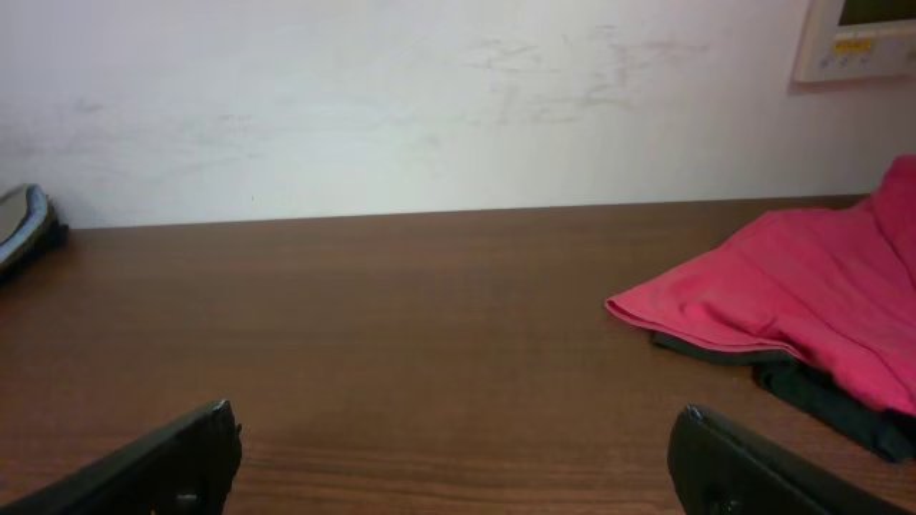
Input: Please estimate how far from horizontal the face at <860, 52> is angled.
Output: approximately 87 deg
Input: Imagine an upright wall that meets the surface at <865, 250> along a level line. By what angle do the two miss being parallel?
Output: approximately 80 deg
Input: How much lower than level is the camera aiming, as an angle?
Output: approximately 29 deg
